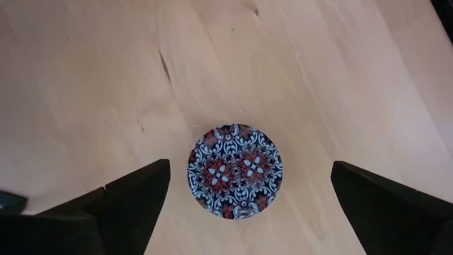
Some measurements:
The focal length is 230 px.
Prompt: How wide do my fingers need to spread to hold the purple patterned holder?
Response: 61 millimeters

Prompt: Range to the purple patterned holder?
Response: 146 millimeters

